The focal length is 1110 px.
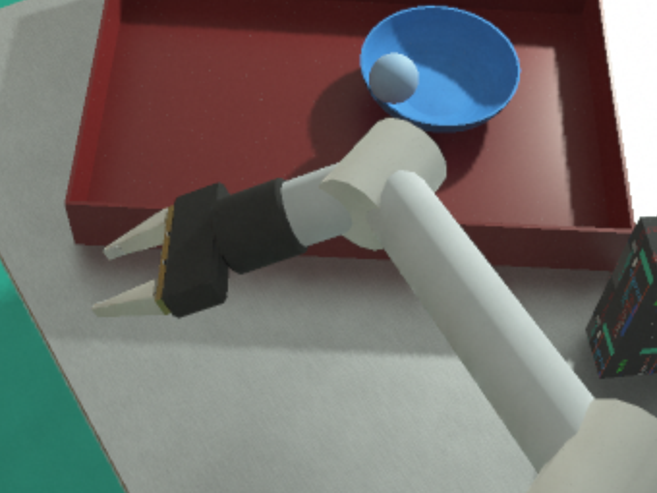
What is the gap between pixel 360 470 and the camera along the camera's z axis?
108.6 cm

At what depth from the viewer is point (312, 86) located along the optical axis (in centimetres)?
135.7

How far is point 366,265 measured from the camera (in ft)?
4.00

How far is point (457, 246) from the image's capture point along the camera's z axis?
2.378ft

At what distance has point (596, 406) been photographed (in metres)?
0.61

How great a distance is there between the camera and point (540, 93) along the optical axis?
1367mm

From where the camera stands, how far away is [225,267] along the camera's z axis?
826 millimetres

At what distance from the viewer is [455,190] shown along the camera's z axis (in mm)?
1278
